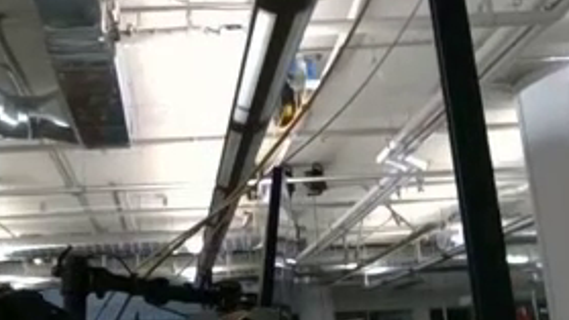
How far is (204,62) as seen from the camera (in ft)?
10.742

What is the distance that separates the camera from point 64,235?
490.0 centimetres

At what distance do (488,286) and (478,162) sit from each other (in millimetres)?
134

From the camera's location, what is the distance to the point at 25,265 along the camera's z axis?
487.6 cm

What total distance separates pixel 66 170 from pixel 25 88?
1.085m

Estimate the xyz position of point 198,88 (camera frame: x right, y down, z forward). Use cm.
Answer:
(-45.8, -37.2, 349.1)

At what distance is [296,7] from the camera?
216.4 centimetres

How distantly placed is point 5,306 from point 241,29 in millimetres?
2594

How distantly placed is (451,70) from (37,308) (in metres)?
0.505

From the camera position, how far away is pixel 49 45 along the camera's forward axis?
257.9 cm

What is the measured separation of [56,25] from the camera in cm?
248.0

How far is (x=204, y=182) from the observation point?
4726 mm

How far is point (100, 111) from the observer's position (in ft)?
10.159

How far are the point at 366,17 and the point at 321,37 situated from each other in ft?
0.797

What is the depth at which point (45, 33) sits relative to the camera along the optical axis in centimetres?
250.9

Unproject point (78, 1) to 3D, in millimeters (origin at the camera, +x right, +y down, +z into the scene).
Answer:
(-750, -580, 2367)

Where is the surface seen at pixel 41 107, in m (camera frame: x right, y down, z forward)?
(-1.223, -0.274, 3.219)
